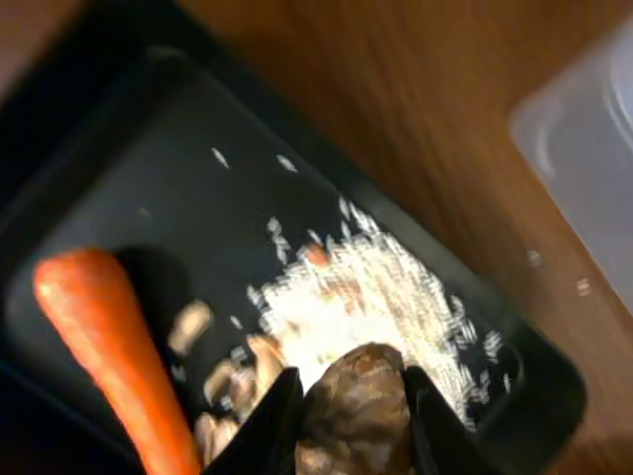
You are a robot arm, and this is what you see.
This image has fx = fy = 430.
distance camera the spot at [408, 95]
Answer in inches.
Roughly 8.4 inches
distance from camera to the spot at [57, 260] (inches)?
Roughly 7.2 inches
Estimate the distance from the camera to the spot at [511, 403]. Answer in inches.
Roughly 8.6 inches
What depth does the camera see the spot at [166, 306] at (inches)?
Roughly 8.4 inches
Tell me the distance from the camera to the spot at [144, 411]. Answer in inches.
Roughly 7.8 inches
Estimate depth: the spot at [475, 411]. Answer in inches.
Roughly 8.8 inches
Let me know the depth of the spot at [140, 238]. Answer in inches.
Roughly 8.4 inches
